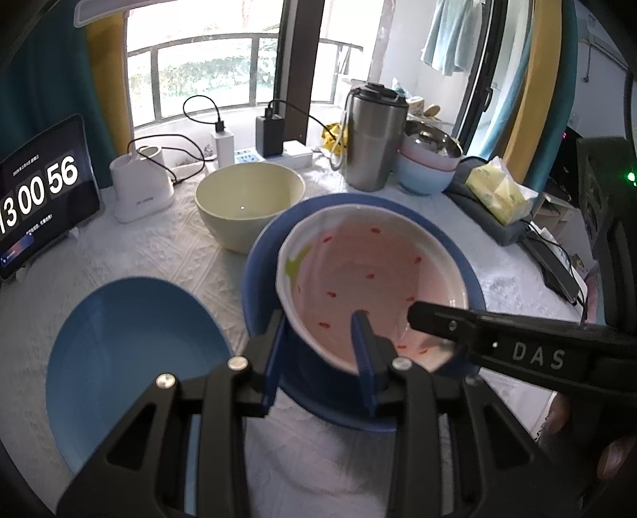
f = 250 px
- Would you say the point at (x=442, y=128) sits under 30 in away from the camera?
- yes
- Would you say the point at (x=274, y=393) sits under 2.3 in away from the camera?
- no
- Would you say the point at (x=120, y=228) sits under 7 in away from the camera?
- no
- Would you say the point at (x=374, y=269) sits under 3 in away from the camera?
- no
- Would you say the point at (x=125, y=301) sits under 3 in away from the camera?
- no
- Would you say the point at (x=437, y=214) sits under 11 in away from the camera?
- no
